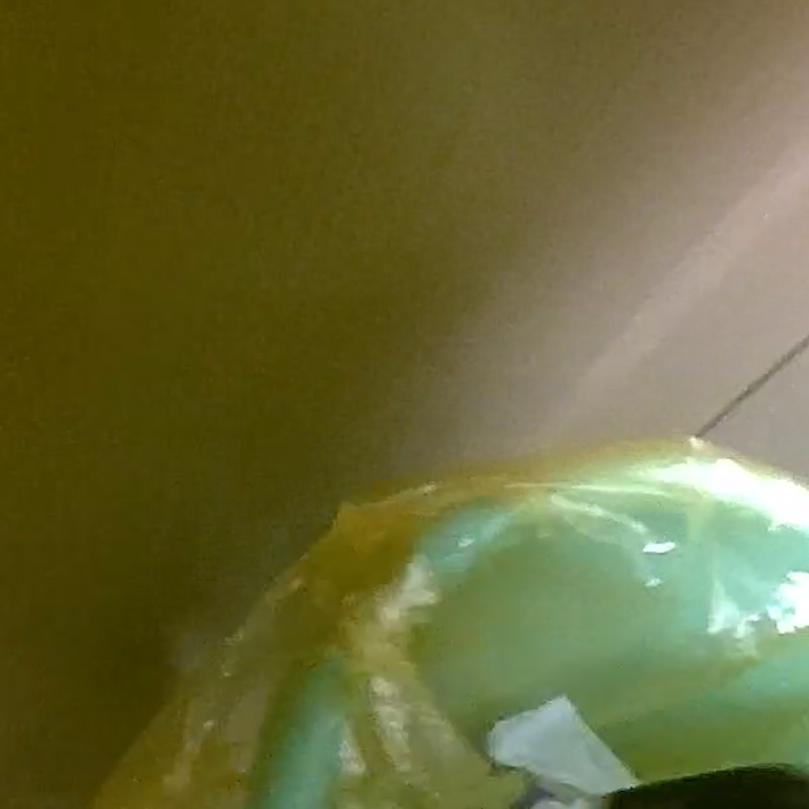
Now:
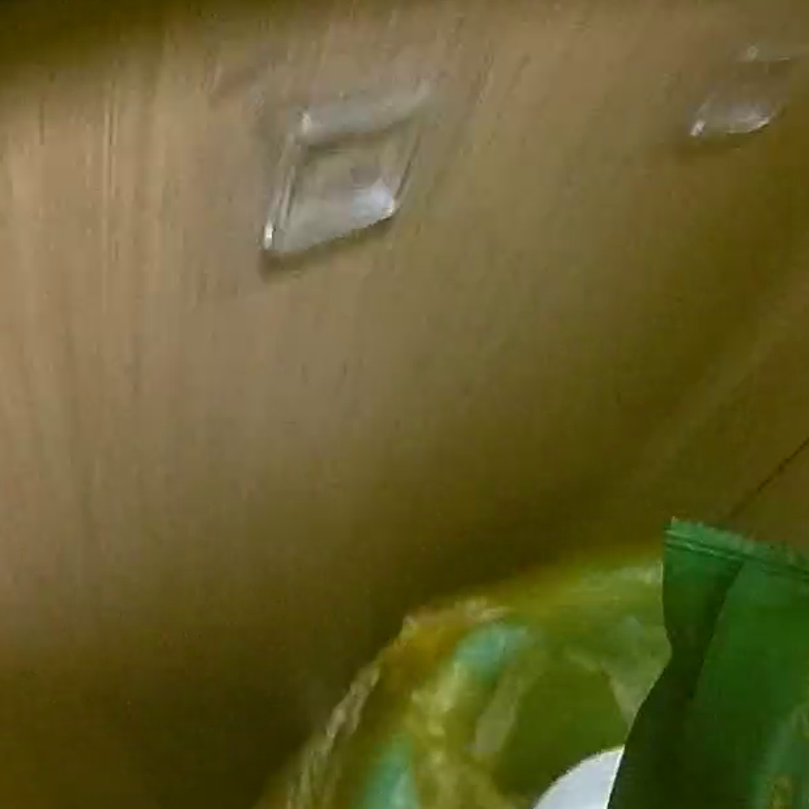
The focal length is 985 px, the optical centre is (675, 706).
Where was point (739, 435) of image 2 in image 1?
[724, 325]
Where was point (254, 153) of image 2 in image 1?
out of view
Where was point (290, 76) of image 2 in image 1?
out of view
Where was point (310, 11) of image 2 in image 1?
out of view
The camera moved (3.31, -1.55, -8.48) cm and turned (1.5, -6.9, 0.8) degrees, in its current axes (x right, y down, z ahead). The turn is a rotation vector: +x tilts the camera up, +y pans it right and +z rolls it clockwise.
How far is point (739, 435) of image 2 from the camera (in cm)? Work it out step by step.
Same point in image 1: (724, 325)
Lens distortion: too large to triangulate
Depth ~ 46.6 cm
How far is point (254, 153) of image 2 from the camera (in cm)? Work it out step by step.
Same point in image 1: out of view, so can't triangulate
Depth ~ 13.1 cm
